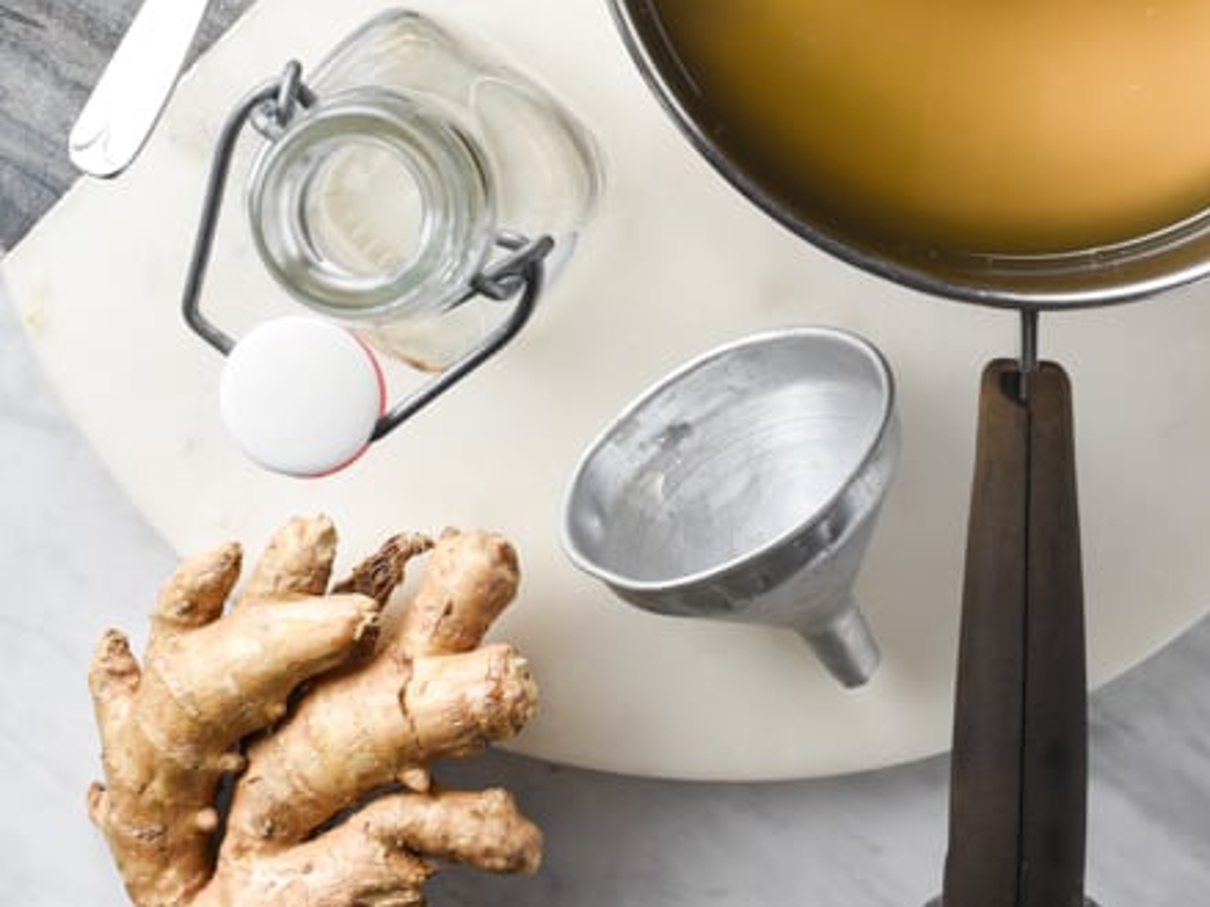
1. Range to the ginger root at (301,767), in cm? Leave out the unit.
67.7
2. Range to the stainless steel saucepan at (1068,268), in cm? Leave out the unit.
57.0
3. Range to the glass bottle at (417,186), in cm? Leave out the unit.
66.3
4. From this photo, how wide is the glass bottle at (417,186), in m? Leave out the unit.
0.063
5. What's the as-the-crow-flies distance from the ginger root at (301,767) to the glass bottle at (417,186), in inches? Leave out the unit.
5.0
